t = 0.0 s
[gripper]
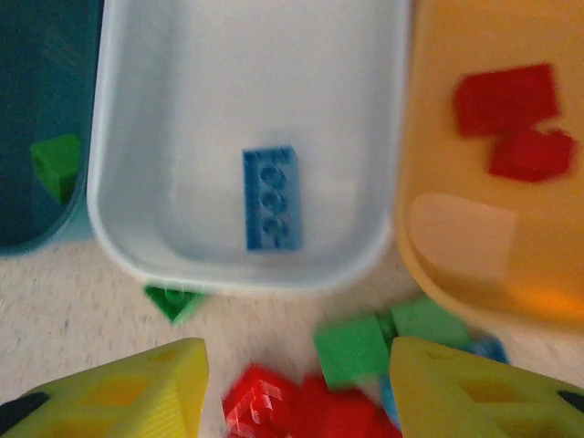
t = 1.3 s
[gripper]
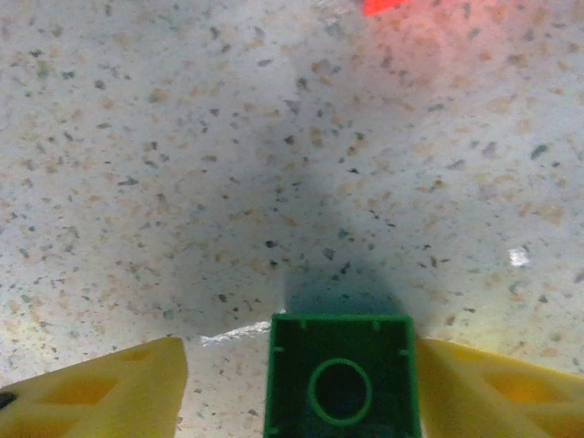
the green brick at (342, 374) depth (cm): 8.3
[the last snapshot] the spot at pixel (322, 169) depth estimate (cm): 7.9
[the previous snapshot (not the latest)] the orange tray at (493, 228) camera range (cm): 21.9
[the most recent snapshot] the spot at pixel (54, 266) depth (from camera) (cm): 10.0
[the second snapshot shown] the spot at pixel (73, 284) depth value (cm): 10.1
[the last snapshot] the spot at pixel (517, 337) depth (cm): 8.6
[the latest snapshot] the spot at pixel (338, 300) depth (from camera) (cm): 9.0
